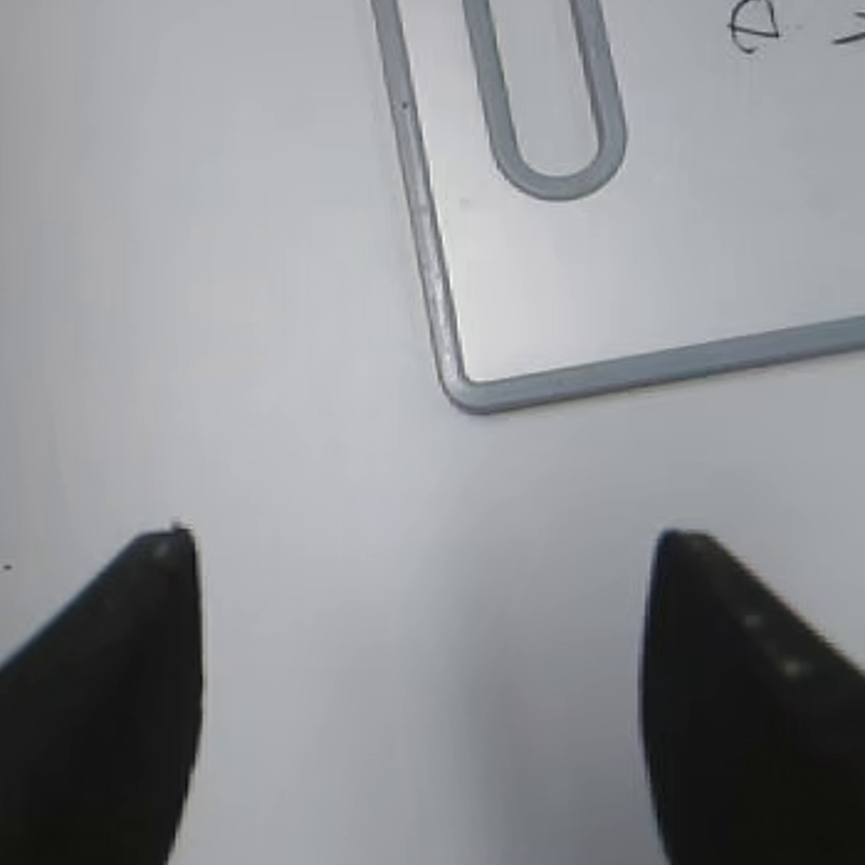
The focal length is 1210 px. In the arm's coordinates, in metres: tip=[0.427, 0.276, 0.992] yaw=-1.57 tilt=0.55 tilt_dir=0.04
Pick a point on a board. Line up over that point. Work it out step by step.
Board: pixel (638, 287)
Where the gripper would land: (427, 569)
Gap right in the image: about 0.061 m
Gap up in the image: about 0.080 m
Image right, in the arm's axes = (cos(yaw), sin(yaw)) = (cos(-1.57), sin(-1.57)) = (0.001, -1.000)
Image up, in the arm's axes = (-sin(yaw), cos(yaw)) = (1.000, 0.001)
Move = gap right * image right + gap up * image up = 0.061 * (0.001, -1.000) + 0.080 * (1.000, 0.001) = (0.080, -0.061) m
Target = tip + move = (0.427, 0.276) + (0.080, -0.061) = (0.507, 0.215) m
Distance to move = sqrt(0.080^2 + (-0.061)^2) = 0.101 m
Lined up before the move (within 0.02 m)? 0.101 >= 0.02, so no
